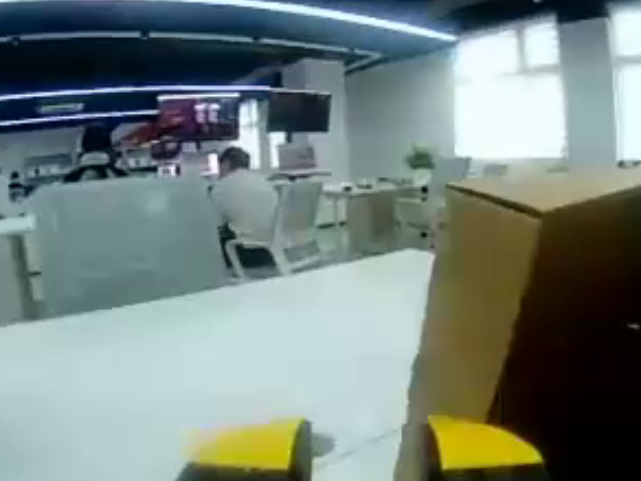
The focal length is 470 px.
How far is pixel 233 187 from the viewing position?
287.5cm

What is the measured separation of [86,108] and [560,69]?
18.467ft

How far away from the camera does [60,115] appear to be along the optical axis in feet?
16.310

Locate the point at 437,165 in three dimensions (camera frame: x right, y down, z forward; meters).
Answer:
(0.884, -0.561, 3.370)

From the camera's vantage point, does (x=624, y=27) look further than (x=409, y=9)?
No

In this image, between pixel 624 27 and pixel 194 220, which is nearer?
pixel 194 220

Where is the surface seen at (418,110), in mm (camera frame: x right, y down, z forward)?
(1237, -1650, 5632)

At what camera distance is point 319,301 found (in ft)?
2.756

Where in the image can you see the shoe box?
(565, 345)

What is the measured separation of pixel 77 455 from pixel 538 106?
515.9 centimetres

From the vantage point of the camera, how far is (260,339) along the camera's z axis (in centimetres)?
67.0

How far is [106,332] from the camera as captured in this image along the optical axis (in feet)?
2.302

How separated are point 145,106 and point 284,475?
6.165 meters

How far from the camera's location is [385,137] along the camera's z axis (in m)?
6.080

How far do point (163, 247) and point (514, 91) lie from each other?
4.769 meters

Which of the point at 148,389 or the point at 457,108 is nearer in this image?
the point at 148,389

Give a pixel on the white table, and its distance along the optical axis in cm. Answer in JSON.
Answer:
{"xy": [126, 389], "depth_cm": 50.9}

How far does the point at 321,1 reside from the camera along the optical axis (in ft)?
13.328

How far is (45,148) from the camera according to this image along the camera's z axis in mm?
4934
